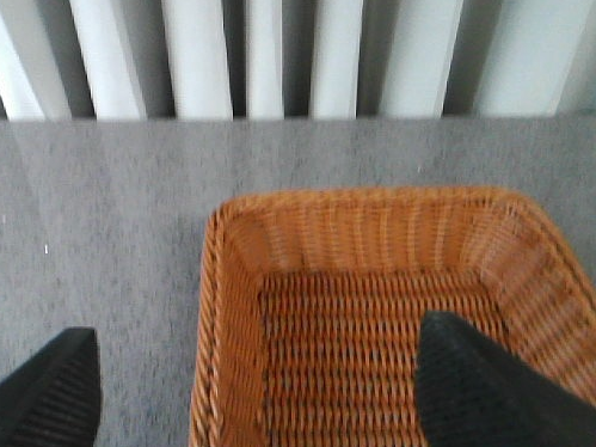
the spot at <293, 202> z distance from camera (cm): 43.6
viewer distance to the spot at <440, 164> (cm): 58.8
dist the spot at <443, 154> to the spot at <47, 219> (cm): 38.5
